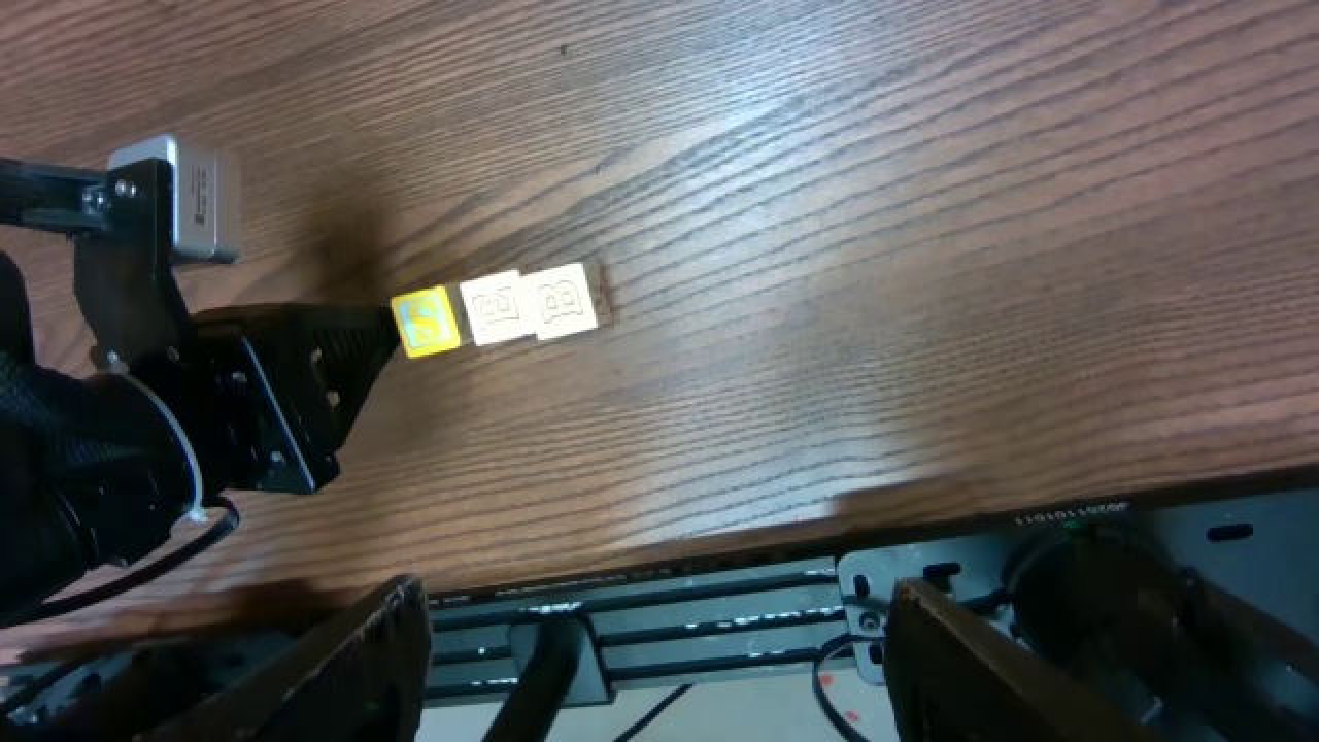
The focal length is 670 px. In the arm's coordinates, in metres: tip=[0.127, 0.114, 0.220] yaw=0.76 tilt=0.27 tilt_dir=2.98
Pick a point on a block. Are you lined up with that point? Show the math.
Block: at (497, 318)
Going straight down, the gripper lands at: (736, 339)
Offset right in the image ≈ -0.108 m
Offset up in the image ≈ 0.011 m
Image right, in the arm's axes = (cos(yaw), sin(yaw)) = (cos(0.76), sin(0.76)) = (0.725, 0.689)
Image up, in the arm's axes = (-sin(yaw), cos(yaw)) = (-0.689, 0.725)
Move = offset right * image right + offset up * image up = -0.108 * (0.725, 0.689) + 0.011 * (-0.689, 0.725) = (-0.086, -0.066) m
Goal = tip + move = (0.127, 0.114) + (-0.086, -0.066) = (0.041, 0.048) m
Length of the move = sqrt((-0.086)^2 + (-0.066)^2) = 0.108 m
Lined up (within 0.02 m)? 0.108 >= 0.02, so no
